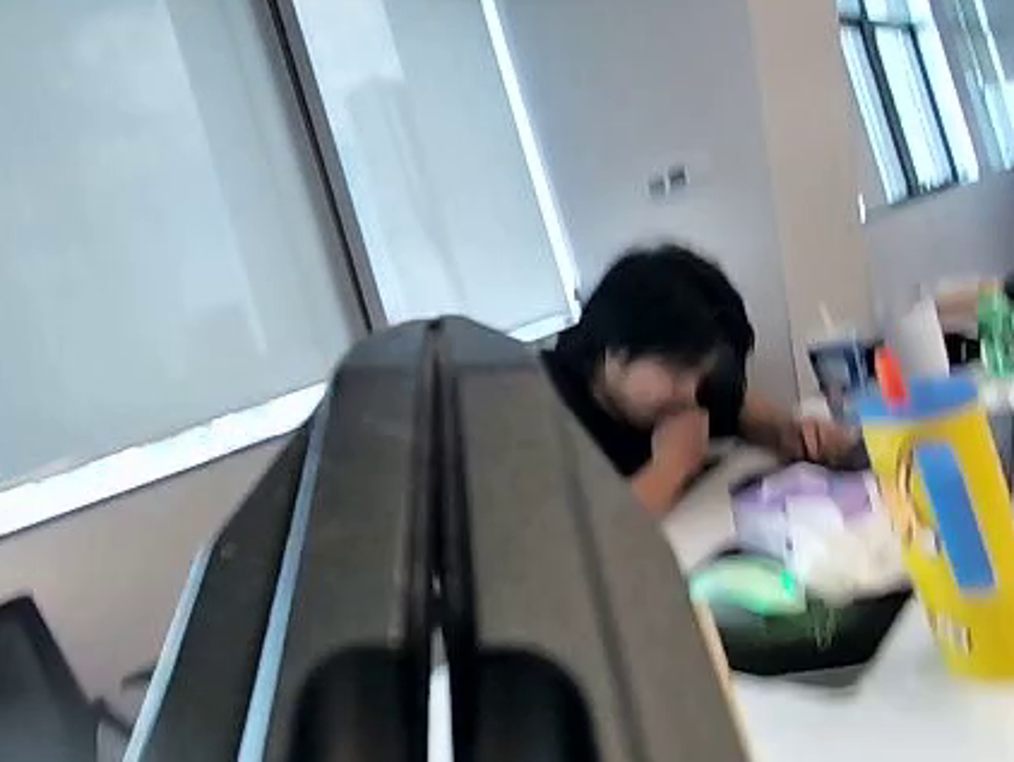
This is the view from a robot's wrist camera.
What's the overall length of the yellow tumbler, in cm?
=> Estimated 21.8 cm.
